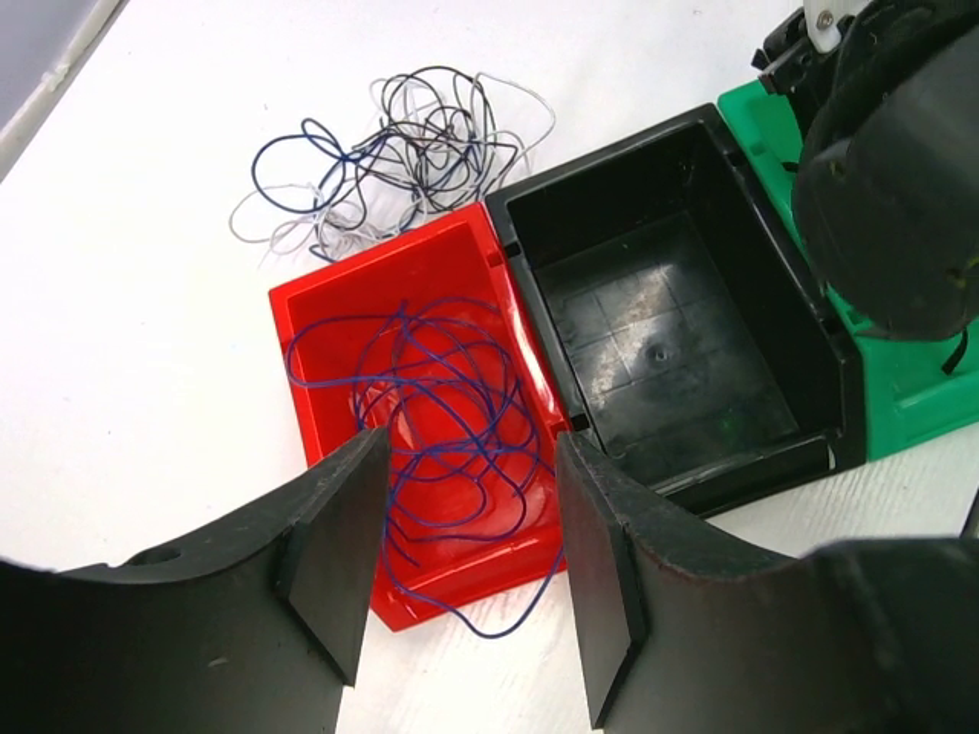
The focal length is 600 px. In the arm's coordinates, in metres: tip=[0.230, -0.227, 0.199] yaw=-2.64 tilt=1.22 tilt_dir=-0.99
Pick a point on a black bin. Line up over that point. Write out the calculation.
Black bin: at (705, 363)
Where the gripper would land: (562, 512)
Error right in the picture ≈ 0.081 m
Error up in the picture ≈ 0.077 m
Picture right, in the arm's axes = (cos(yaw), sin(yaw)) = (cos(-2.64), sin(-2.64)) = (-0.877, -0.481)
Picture up, in the arm's axes = (-sin(yaw), cos(yaw)) = (0.481, -0.877)
Move = error right × picture right + error up × picture up = 0.081 × (-0.877, -0.481) + 0.077 × (0.481, -0.877) = (-0.034, -0.106) m
Goal = tip + move = (0.230, -0.227) + (-0.034, -0.106) = (0.196, -0.333) m
Length of the move = √((-0.034)² + (-0.106)²) = 0.111 m
Already lined up (within 0.02 m)? 0.111 ≥ 0.02, so no
